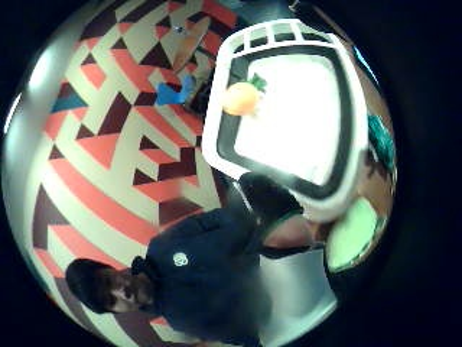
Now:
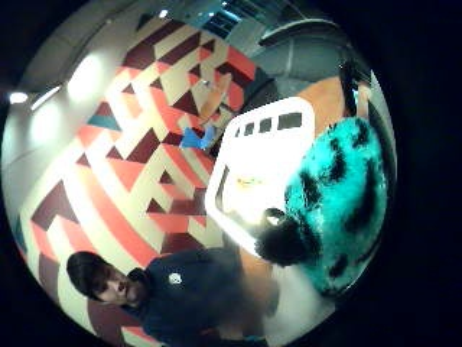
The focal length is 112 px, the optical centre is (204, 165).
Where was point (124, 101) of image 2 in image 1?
[85, 73]
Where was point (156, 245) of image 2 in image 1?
[153, 219]
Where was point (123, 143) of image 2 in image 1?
[91, 118]
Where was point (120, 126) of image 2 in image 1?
[85, 101]
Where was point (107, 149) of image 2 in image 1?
[76, 131]
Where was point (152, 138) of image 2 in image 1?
[121, 102]
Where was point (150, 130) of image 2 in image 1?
[118, 95]
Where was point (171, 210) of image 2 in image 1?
[159, 177]
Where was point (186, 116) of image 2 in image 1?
[158, 71]
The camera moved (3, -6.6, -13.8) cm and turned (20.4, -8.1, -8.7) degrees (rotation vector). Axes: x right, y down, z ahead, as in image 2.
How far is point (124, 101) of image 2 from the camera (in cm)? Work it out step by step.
In image 1: (85, 73)
Lens distortion: too large to triangulate
Depth: about 158.2 cm
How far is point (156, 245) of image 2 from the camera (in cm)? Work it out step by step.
In image 1: (153, 219)
Lens distortion: too large to triangulate
Depth: about 95.2 cm
